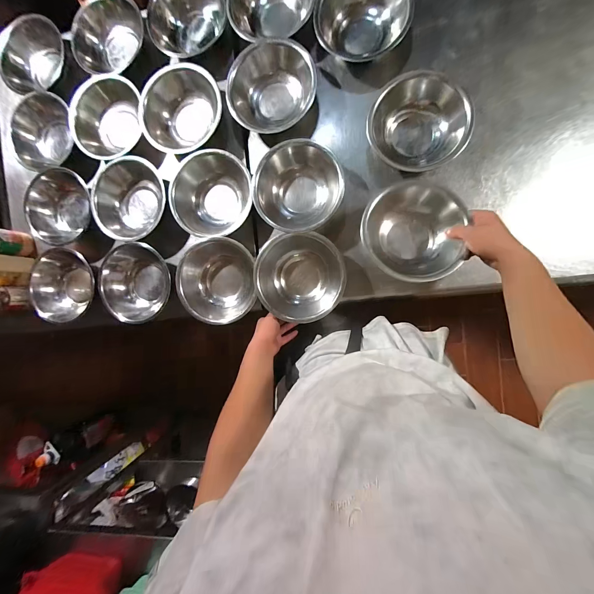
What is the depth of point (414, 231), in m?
0.494
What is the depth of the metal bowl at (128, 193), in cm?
67.7
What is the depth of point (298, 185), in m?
0.570
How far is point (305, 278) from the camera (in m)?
0.567
